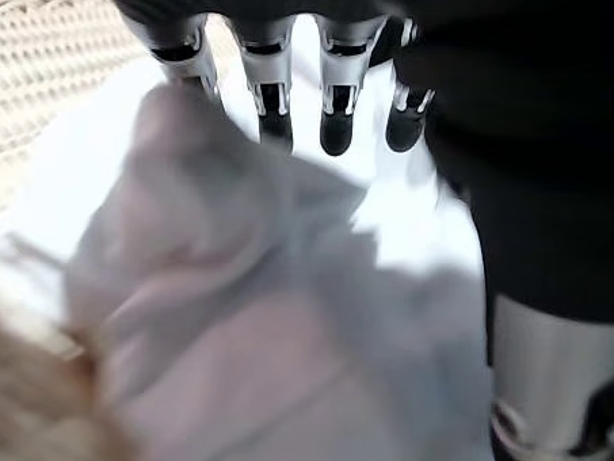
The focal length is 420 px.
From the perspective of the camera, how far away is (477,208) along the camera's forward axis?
2.44 inches

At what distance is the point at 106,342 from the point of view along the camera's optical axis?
0.12 meters

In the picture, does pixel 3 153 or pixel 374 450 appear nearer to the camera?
pixel 374 450

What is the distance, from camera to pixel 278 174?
0.463 ft

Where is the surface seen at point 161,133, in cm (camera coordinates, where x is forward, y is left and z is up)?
(12.6, 4.3, 2.8)

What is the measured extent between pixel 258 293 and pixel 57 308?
67 mm

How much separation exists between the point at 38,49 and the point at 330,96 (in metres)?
0.18

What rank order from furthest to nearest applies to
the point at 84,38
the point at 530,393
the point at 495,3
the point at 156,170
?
the point at 84,38 → the point at 156,170 → the point at 530,393 → the point at 495,3

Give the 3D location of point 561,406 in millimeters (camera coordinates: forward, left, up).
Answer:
(70, -41, -29)

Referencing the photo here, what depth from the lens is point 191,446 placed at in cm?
10.5

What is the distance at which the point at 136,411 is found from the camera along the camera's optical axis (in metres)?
0.11

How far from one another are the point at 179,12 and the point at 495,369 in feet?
0.28

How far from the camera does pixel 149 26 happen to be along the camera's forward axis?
0.09 meters

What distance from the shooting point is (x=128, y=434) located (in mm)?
106

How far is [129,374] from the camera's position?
0.371 ft

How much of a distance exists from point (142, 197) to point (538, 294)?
0.10m

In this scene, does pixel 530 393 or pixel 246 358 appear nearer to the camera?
pixel 530 393

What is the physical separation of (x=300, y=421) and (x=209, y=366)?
0.03 m

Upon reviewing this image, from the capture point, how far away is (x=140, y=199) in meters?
0.12

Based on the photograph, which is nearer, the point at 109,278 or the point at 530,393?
the point at 530,393

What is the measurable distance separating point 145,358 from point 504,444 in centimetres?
9.0

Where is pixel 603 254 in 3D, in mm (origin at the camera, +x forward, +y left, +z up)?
(55, -37, -3)

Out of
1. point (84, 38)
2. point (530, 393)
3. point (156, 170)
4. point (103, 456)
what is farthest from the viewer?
point (84, 38)
